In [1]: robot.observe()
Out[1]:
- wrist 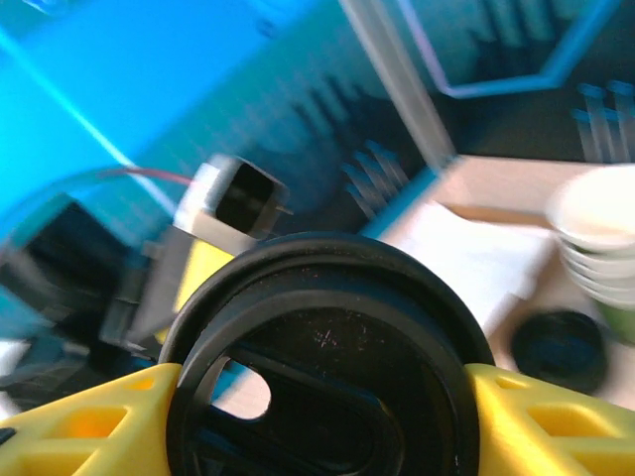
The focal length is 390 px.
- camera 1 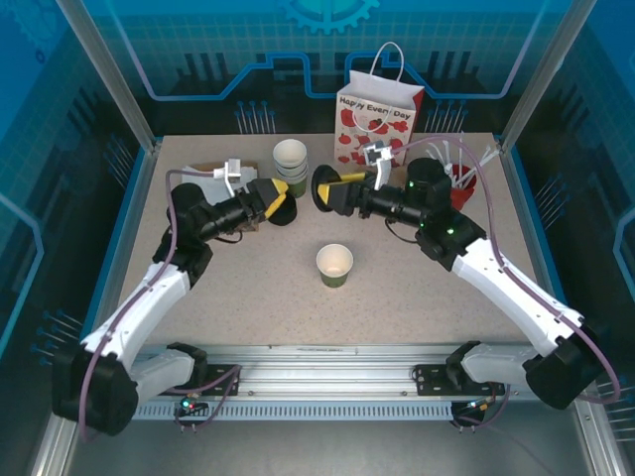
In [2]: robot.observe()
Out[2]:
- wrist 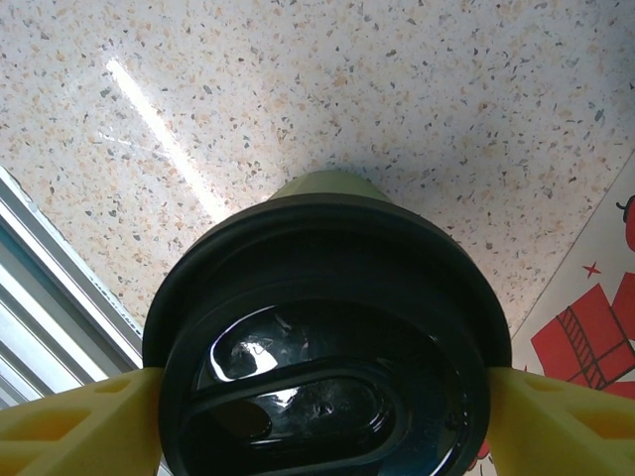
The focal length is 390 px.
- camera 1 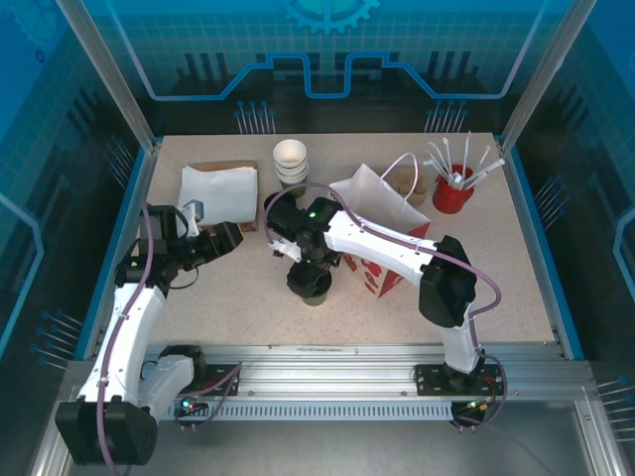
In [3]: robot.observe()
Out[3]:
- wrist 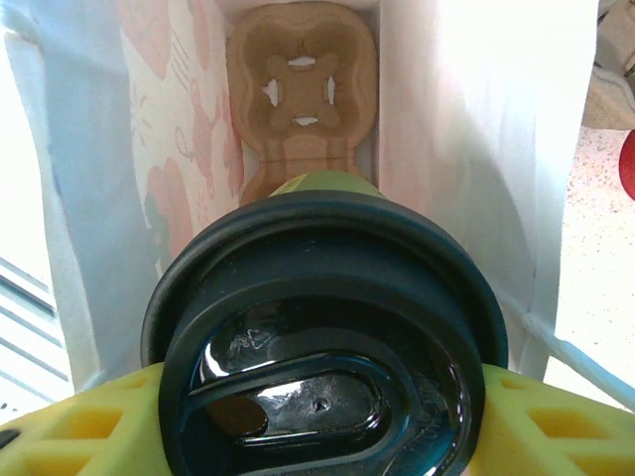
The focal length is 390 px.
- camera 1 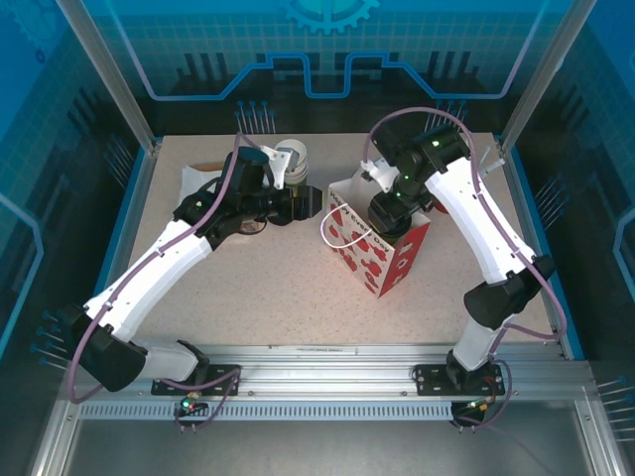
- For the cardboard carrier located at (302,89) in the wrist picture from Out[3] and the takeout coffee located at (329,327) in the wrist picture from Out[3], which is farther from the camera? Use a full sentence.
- Checking the cardboard carrier located at (302,89) in the wrist picture from Out[3] against the takeout coffee located at (329,327) in the wrist picture from Out[3], the farther from the camera turns out to be the cardboard carrier.
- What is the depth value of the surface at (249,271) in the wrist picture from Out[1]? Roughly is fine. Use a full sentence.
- The estimated depth of the surface at (249,271) in the wrist picture from Out[1] from the camera is 93mm.
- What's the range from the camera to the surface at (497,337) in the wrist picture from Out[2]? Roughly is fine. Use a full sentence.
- The surface at (497,337) in the wrist picture from Out[2] lies at roughly 89mm from the camera.
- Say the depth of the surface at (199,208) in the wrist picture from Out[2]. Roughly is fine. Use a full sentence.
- The range from the camera to the surface at (199,208) in the wrist picture from Out[2] is 194mm.
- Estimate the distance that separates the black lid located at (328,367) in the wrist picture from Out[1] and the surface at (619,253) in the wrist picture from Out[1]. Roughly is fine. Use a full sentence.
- The distance from the black lid located at (328,367) in the wrist picture from Out[1] to the surface at (619,253) in the wrist picture from Out[1] is 309mm.
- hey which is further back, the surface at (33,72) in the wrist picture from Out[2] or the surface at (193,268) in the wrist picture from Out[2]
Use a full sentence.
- Of the surface at (33,72) in the wrist picture from Out[2] and the surface at (193,268) in the wrist picture from Out[2], the one farther from the camera is the surface at (33,72) in the wrist picture from Out[2].
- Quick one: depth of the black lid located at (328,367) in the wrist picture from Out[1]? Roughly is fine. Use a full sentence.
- The estimated depth of the black lid located at (328,367) in the wrist picture from Out[1] from the camera is 84mm.
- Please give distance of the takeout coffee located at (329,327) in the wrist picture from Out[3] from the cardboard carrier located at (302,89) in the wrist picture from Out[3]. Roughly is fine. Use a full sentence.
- Taking depth into account, the takeout coffee located at (329,327) in the wrist picture from Out[3] and the cardboard carrier located at (302,89) in the wrist picture from Out[3] are 275mm apart.
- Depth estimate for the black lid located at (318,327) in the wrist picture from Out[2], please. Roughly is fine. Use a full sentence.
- Measured from the camera, the black lid located at (318,327) in the wrist picture from Out[2] is 79mm away.
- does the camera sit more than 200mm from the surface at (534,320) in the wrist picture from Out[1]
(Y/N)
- Y
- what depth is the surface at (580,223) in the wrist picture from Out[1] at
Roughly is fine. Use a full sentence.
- The distance between the lens and the surface at (580,223) in the wrist picture from Out[1] is 327mm.
